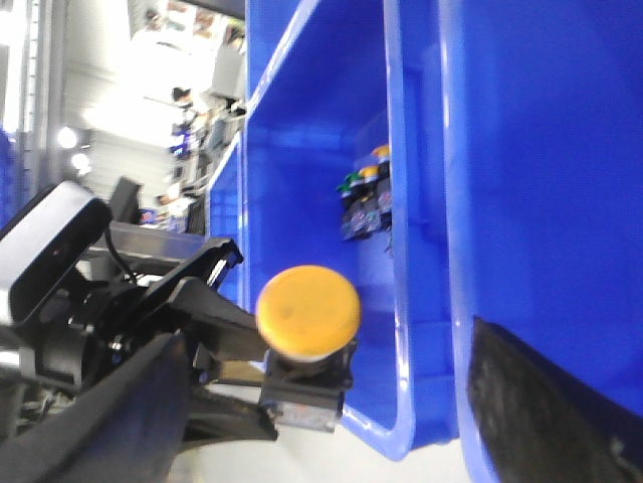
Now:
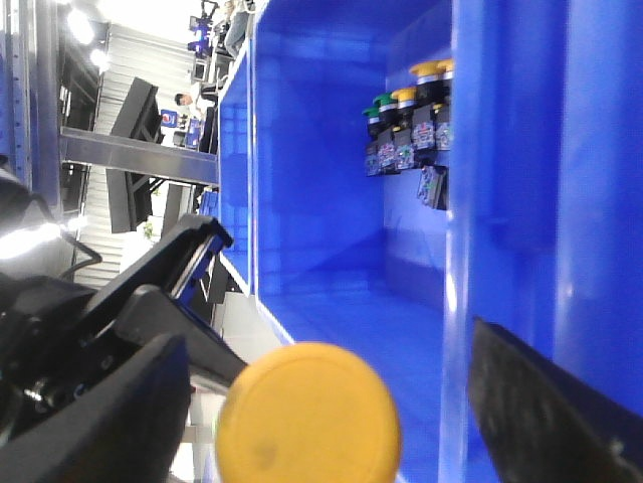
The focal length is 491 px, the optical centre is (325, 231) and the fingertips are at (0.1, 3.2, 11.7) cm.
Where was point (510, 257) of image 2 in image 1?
[434, 247]
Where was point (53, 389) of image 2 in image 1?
[129, 339]
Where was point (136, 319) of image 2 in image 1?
[183, 296]
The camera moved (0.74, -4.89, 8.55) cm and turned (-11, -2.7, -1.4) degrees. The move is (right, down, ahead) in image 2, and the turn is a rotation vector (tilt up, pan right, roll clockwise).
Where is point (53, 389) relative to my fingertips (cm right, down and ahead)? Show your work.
Match in image 1: (129, 339)
Lens distortion: small
Without the rotation = (129, 339) rotated by (11, 2.7, 1.4) degrees = (158, 238)
Shift in y = 238 - 389 = -151 px
Pixels from centre = 238 - 231 = 7 px
Depth = (focal length × move down - pixels from centre × move ahead) / shift = (491 × (-4.89) - 7 × 8.55) / (-151) = (-2400.99 - 59.85) / (-151) = -2460.84 / (-151) = 16.3 cm
Right of the camera = (x - centre x) × depth / focal length = (53 - 325) × 16.3 / 491 = -9.0 cm
Down from the camera = (y - centre y) × depth / focal length = (389 - 231) × 16.3 / 491 = 5.2 cm
From the fingertips = (right, down, depth) - fingertips = (-9.0, 5.2, 16.3) - (0.1, 3.2, 11.7) = (-9.1, 2.0, 4.6) cm
Between the fingers? no
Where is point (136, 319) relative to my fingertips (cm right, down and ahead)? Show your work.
Match in image 1: (183, 296)
Lens distortion: small
Without the rotation = (183, 296) rotated by (11, 2.7, 1.4) degrees = (208, 198)
Shift in y = 198 - 319 = -121 px
Pixels from centre = 198 - 231 = -33 px
Depth = (focal length × move down - pixels from centre × move ahead) / shift = (491 × (-4.89) - (-33) × 8.55) / (-121) = (-2400.99 - (-282.15)) / (-121) = -2118.84 / (-121) = 17.5 cm
Right of the camera = (x - centre x) × depth / focal length = (136 - 325) × 17.5 / 491 = -6.7 cm
Down from the camera = (y - centre y) × depth / focal length = (319 - 231) × 17.5 / 491 = 3.1 cm
From the fingertips = (right, down, depth) - fingertips = (-6.7, 3.1, 17.5) - (0.1, 3.2, 11.7) = (-6.8, -0.1, 5.8) cm
Between the fingers? no
